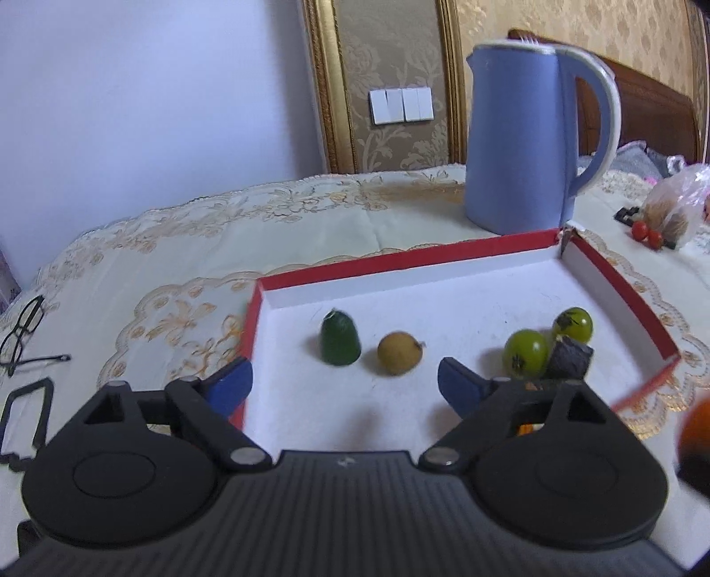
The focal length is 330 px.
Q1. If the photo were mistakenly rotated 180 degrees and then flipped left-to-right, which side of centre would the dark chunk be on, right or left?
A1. right

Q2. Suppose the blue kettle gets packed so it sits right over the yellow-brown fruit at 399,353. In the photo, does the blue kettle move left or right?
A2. left

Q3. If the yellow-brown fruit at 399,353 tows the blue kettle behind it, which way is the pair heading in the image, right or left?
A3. left

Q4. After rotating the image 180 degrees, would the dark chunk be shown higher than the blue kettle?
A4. yes

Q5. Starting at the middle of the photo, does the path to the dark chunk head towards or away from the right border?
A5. towards

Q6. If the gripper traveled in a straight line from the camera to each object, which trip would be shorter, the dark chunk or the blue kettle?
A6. the dark chunk

